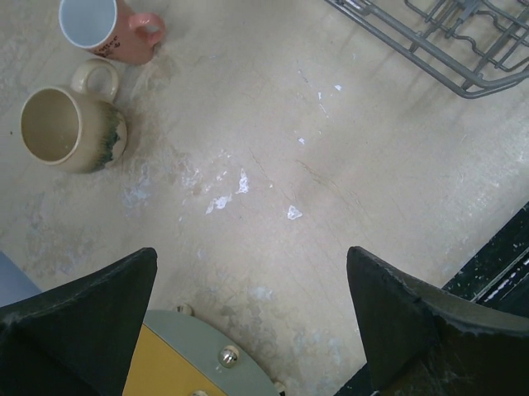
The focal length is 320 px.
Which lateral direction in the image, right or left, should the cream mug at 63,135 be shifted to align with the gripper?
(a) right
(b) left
(a)

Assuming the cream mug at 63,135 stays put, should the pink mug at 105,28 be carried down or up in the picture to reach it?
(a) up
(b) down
(b)

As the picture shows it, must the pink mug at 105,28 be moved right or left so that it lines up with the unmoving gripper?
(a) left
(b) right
(b)

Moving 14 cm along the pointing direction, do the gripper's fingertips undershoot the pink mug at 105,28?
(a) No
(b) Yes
(b)

